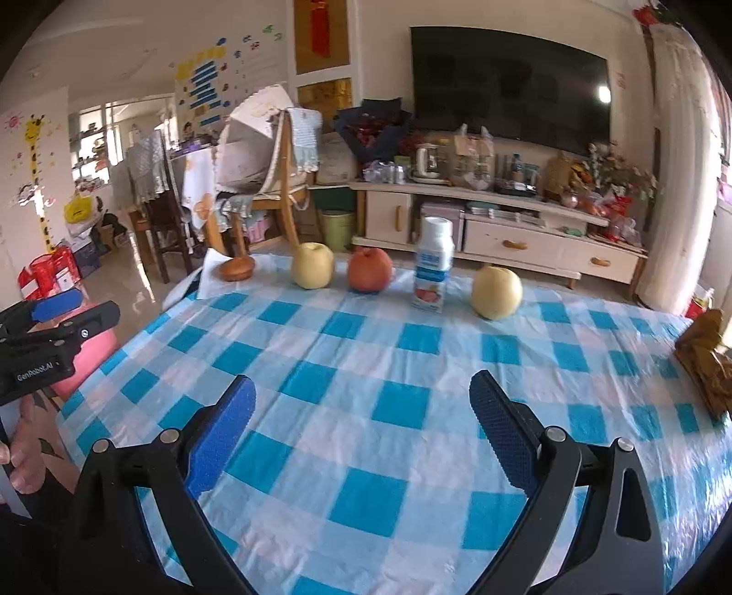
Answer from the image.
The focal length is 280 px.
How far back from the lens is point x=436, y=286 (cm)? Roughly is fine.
Point x=436, y=286 sits about 39 cm away.

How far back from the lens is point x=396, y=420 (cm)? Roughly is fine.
Point x=396, y=420 sits about 26 cm away.

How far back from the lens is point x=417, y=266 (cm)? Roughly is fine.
Point x=417, y=266 sits about 39 cm away.

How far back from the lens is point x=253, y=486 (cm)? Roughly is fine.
Point x=253, y=486 sits about 20 cm away.

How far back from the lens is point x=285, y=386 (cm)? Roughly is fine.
Point x=285, y=386 sits about 30 cm away.

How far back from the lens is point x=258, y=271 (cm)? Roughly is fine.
Point x=258, y=271 sits about 56 cm away.

